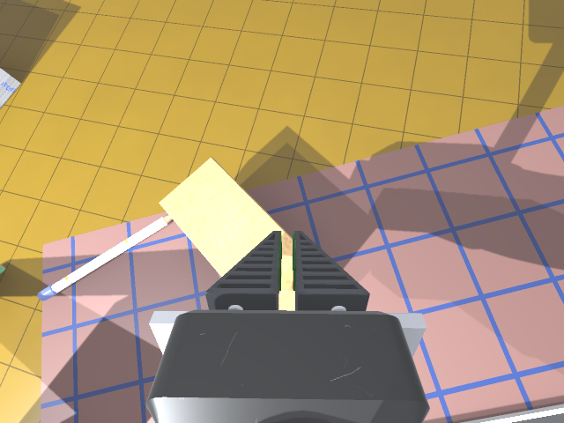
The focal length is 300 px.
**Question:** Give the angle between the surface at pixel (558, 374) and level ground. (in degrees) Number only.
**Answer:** 0

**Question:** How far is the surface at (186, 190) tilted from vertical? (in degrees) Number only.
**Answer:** 90

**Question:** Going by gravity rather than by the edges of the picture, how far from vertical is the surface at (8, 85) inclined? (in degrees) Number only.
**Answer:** 0

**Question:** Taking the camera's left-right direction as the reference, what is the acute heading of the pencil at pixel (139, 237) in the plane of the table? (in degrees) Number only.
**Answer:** 32

